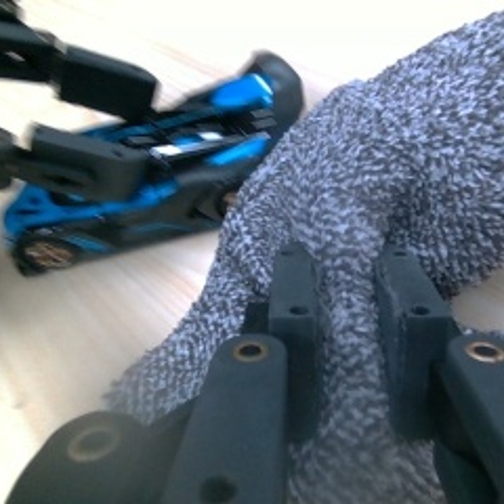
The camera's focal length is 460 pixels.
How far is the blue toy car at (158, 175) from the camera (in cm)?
19.4
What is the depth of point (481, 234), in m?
0.094
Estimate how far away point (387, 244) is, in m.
0.102
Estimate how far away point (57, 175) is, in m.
0.160
